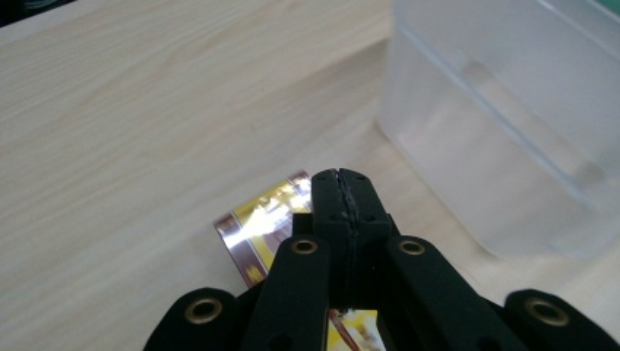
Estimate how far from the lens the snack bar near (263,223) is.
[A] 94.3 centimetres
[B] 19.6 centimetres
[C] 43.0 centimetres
[B] 19.6 centimetres
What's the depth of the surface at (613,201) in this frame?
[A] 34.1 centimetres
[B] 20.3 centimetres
[B] 20.3 centimetres
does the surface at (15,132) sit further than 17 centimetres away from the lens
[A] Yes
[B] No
[A] Yes
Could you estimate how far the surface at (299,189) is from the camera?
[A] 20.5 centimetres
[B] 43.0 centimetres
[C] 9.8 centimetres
[A] 20.5 centimetres
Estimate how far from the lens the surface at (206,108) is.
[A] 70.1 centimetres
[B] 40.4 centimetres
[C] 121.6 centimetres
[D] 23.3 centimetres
[D] 23.3 centimetres
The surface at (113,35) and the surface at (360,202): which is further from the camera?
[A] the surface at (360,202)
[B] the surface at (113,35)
[B] the surface at (113,35)
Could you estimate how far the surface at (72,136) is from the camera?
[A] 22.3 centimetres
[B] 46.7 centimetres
[A] 22.3 centimetres
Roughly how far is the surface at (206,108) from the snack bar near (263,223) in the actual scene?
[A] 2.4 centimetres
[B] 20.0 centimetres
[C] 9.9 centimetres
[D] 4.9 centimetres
[C] 9.9 centimetres
